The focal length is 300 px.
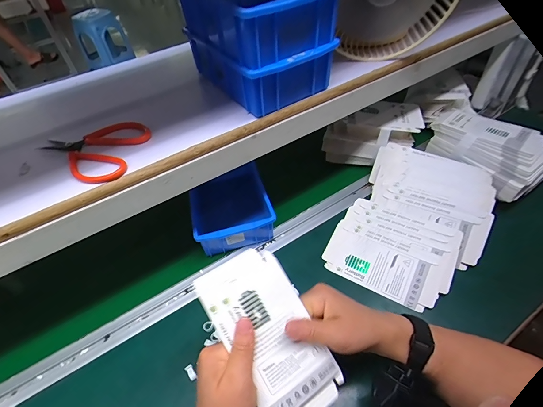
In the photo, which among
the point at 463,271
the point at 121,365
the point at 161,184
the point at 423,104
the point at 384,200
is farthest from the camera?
the point at 423,104

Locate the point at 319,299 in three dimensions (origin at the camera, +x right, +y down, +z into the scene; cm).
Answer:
(5.1, 10.2, 32.2)

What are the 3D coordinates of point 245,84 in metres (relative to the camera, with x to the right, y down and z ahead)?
(-0.031, -0.141, 0.361)

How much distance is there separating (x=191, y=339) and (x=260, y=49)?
1.214 feet

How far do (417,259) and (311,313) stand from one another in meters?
0.238

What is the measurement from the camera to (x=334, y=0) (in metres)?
0.332

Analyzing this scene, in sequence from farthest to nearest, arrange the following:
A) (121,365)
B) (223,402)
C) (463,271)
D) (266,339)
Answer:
(463,271)
(121,365)
(266,339)
(223,402)

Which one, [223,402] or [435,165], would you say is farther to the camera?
[435,165]

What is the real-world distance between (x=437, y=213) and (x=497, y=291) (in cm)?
13.7

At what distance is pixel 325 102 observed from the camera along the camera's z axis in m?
0.423

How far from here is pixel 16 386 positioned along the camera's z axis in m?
0.408

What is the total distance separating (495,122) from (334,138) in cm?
28.4

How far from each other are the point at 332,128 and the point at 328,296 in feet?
1.349

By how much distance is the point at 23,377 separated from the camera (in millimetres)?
416

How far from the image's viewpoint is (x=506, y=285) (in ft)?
1.480

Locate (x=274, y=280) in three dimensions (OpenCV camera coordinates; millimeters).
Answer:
(3, 82, 324)

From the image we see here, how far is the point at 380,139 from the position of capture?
0.599 meters

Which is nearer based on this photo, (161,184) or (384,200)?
(161,184)

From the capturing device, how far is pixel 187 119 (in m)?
0.525

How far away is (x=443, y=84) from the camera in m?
0.666

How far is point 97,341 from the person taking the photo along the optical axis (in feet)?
1.448

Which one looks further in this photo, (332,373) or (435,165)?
(435,165)

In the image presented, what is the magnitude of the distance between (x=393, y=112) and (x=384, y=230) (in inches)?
10.13
